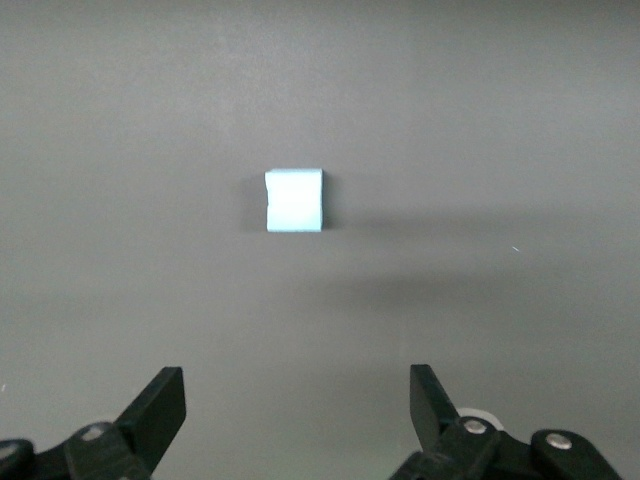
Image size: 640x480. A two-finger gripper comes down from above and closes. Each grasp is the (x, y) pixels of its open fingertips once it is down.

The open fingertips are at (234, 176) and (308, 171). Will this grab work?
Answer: No

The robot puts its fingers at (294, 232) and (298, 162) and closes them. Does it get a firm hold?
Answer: Yes

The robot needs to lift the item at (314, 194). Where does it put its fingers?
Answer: [[262, 198], [330, 198]]

